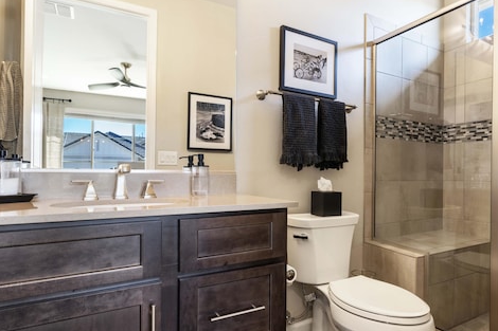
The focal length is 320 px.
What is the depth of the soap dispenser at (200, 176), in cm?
156.5
